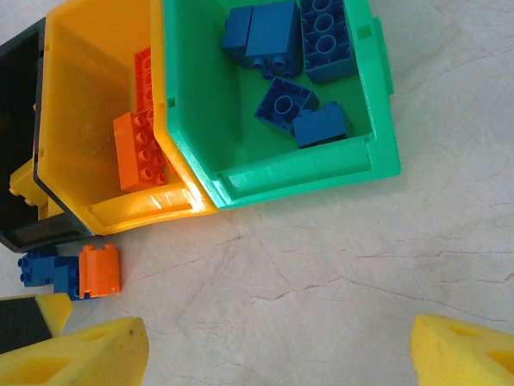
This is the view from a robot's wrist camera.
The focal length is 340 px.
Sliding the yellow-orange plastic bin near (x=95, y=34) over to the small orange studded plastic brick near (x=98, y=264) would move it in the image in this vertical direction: down.
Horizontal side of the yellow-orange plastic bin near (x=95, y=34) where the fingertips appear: right
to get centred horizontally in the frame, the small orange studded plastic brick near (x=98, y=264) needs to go right.
